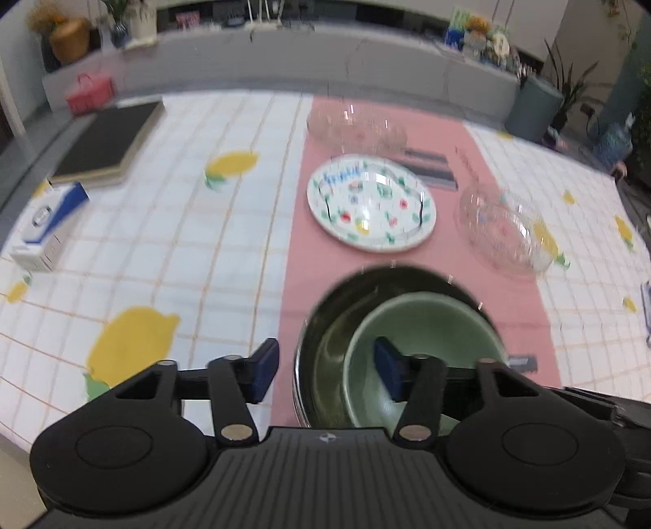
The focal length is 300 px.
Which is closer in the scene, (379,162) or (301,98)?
(379,162)

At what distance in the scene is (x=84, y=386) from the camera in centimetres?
18.9

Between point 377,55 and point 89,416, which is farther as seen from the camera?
point 377,55

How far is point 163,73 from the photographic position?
1247 mm

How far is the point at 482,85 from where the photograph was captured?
4.279 feet

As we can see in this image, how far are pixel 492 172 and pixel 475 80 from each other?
1.37 meters

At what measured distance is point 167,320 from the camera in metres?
0.24

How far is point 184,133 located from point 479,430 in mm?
479

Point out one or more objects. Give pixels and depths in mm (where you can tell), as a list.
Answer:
- pink runner (325, 277): 275 mm
- green bowl (423, 325): 178 mm
- steel bowl (325, 346)
- glass plate (356, 128)
- glass bowl (502, 227)
- dark board (108, 145): 329 mm

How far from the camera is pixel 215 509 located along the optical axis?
37mm

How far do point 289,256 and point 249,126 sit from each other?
0.25 m

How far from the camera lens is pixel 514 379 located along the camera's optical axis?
79 millimetres

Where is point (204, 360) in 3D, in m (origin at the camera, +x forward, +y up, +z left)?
(0.222, -0.071, 0.098)

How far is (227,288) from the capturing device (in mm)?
259

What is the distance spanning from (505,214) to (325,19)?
1634 millimetres

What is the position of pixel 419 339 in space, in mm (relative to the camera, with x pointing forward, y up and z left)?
(180, -42, -57)

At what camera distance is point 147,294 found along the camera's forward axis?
9.68 inches

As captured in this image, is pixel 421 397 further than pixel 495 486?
Yes
